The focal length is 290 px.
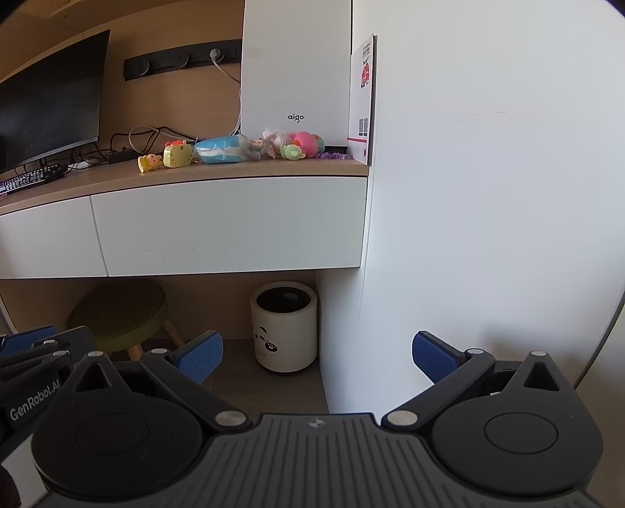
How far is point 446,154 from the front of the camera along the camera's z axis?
225mm

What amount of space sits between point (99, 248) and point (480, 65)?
576 millimetres

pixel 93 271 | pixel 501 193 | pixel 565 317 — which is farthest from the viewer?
pixel 93 271

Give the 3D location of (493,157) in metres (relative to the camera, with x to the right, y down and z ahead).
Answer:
(0.118, -0.072, 0.164)

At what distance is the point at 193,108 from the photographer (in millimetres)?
828

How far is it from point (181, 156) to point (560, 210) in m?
0.49

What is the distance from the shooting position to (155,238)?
417 mm

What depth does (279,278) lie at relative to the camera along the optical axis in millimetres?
1108

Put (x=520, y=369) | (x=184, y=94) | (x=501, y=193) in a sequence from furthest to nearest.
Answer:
1. (x=184, y=94)
2. (x=501, y=193)
3. (x=520, y=369)

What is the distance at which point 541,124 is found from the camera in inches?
4.50

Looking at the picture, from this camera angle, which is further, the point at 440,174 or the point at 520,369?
the point at 440,174

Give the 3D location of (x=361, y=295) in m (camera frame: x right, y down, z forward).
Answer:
(0.070, 0.057, 0.504)

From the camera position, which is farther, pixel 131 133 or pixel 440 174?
pixel 131 133

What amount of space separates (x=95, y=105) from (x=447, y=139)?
105.2cm

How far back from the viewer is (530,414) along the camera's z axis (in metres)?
0.05

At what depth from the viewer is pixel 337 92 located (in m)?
0.49

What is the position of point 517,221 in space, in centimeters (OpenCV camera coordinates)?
(12.1, -2.6, 14.9)

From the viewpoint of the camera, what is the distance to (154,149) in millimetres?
853

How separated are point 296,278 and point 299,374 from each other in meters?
0.37

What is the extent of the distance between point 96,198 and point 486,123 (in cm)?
52.9

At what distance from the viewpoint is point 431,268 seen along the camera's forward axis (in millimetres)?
268

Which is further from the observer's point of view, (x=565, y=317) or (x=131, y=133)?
(x=131, y=133)

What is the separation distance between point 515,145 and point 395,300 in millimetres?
250
